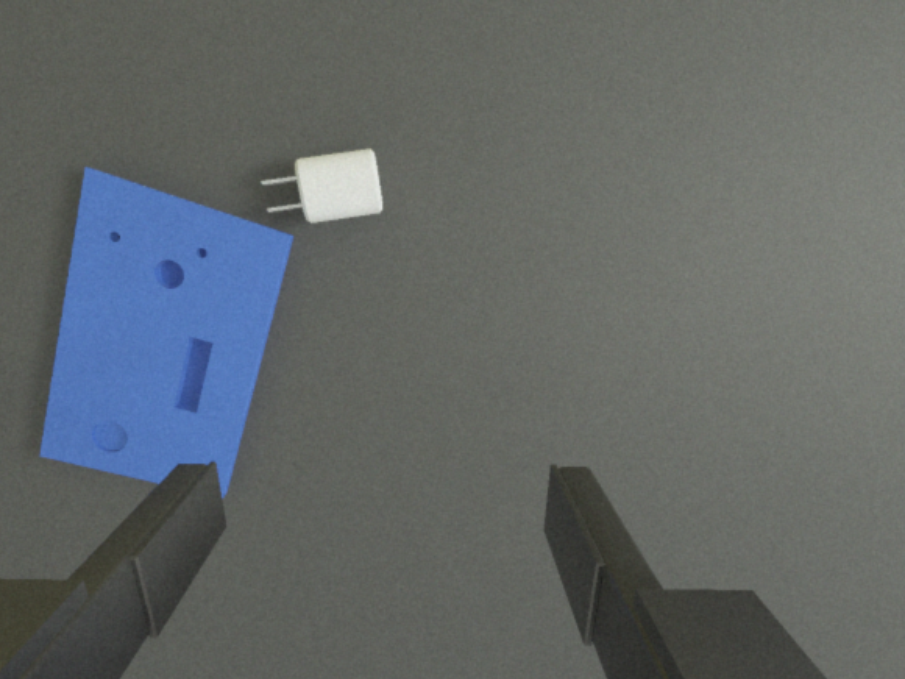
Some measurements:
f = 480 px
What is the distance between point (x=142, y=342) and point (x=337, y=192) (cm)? 12.9 cm.
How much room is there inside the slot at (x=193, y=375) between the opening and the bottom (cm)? 0.8 cm.
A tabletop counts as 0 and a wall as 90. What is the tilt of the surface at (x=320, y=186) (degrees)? 0°.
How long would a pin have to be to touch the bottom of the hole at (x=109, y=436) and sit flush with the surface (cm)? 0.3 cm.
